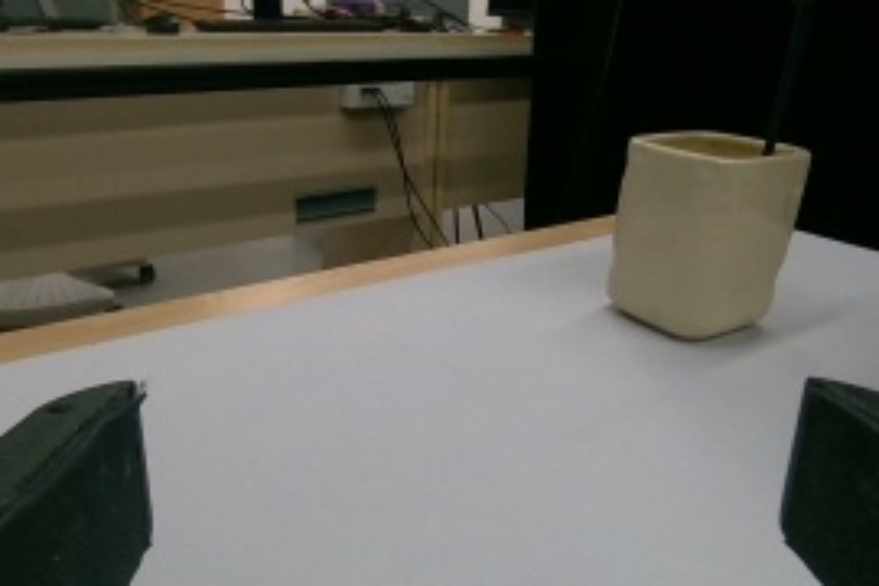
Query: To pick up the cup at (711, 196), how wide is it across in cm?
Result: 9.7 centimeters
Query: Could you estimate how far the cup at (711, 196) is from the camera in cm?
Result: 37.7 centimeters
